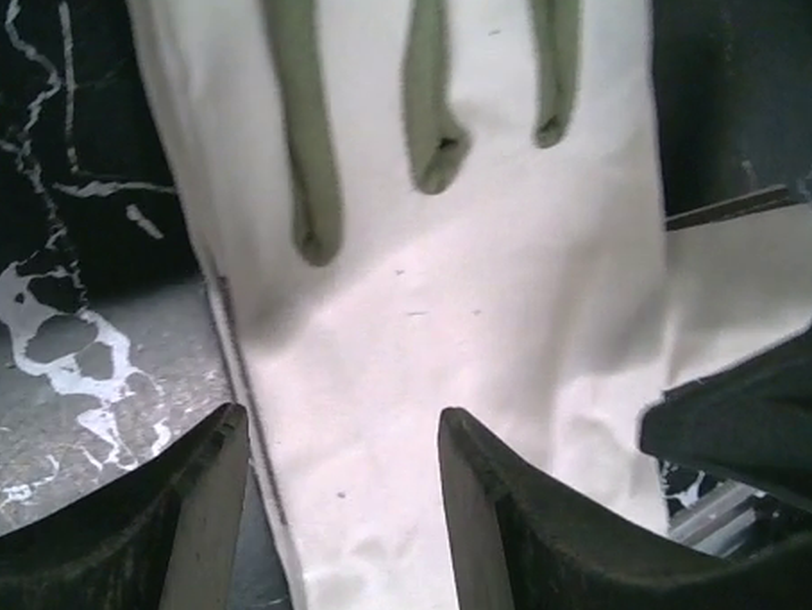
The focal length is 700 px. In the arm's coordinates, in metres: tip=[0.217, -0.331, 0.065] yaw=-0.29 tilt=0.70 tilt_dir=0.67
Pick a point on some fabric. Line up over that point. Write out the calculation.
Fabric: pixel (405, 122)
Going straight down, the gripper lands at: (280, 363)
Error right in the picture ≈ 0.030 m
Error up in the picture ≈ 0.059 m
Picture right, in the arm's axes = (cos(yaw), sin(yaw)) = (cos(-0.29), sin(-0.29)) = (0.958, -0.286)
Picture up, in the arm's axes = (-sin(yaw), cos(yaw)) = (0.286, 0.958)
Move = error right × picture right + error up × picture up = 0.030 × (0.958, -0.286) + 0.059 × (0.286, 0.958) = (0.046, 0.048) m
Goal = tip + move = (0.217, -0.331) + (0.046, 0.048) = (0.263, -0.283) m
Distance to move = √(0.046² + 0.048²) = 0.066 m
Lined up before the move (within 0.02 m)? 0.066 ≥ 0.02, so no
